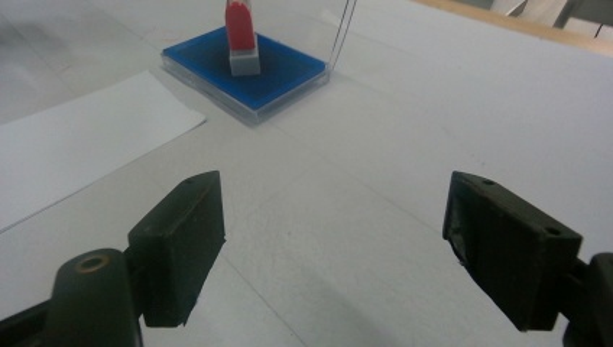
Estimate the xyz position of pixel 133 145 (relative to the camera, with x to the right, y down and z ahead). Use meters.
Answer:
(-0.124, -0.020, 0.226)

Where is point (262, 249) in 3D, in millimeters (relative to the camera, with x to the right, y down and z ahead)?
(-24, 41, 171)

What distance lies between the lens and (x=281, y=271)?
16.2 cm

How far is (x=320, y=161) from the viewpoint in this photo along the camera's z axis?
215mm

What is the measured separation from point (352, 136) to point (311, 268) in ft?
0.353

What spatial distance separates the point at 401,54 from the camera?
0.317 meters

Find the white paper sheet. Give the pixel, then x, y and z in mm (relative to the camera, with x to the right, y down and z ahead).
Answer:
[78,136], at (-170, -27, 233)

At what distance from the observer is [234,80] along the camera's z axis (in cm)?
25.7

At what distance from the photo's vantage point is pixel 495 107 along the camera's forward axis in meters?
0.256

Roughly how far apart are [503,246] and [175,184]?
7.17 inches

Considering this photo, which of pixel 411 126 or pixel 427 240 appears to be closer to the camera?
pixel 427 240

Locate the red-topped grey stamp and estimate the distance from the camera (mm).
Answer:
[242, 38], 245 mm

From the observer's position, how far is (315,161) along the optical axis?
21.5cm

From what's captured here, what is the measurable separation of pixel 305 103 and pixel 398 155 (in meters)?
0.089

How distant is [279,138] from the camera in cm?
23.1

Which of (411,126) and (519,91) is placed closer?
(411,126)

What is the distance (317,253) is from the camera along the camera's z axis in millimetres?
169

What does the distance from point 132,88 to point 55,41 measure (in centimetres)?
15.5

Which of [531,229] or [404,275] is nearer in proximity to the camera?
[531,229]
